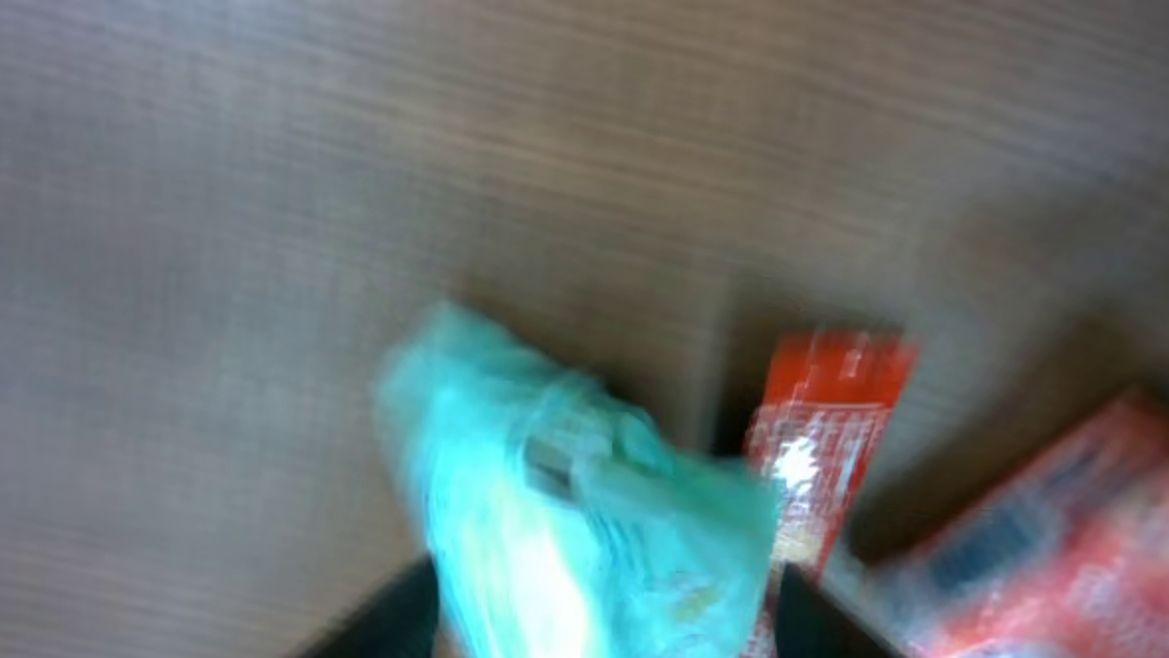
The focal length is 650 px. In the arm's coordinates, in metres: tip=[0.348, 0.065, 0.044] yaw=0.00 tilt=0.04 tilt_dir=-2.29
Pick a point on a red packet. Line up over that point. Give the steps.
Red packet: at (839, 369)
Spot straight below the gripper: (614, 401)
Offset right in the image ≈ 0.048 m
Offset up in the image ≈ 0.010 m
Image right, in the arm's axes = (cos(yaw), sin(yaw)) = (cos(0.00), sin(0.00)) = (1.000, 0.000)
Image up, in the arm's axes = (-sin(yaw), cos(yaw)) = (0.000, 1.000)
Move = offset right × image right + offset up × image up = 0.048 × (1.000, 0.000) + 0.010 × (0.000, 1.000) = (0.048, 0.010) m
New position = tip + move = (0.348, 0.065) + (0.048, 0.010) = (0.396, 0.075) m
Length of the move = √(0.048² + 0.010²) = 0.049 m
Lined up already (within 0.02 m)? 0.049 ≥ 0.02, so no
